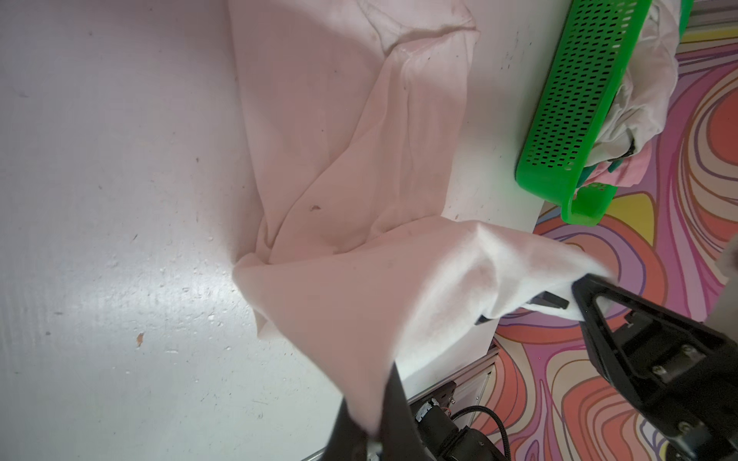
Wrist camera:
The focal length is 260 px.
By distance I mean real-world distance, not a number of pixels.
d(the point at column 658, row 216, the point at column 209, row 437): 756 mm.
Euclidean the point at column 153, row 153–the point at column 480, row 381: 791 mm.
the point at column 658, row 216 or the point at column 153, row 153 in front: The point at column 153, row 153.
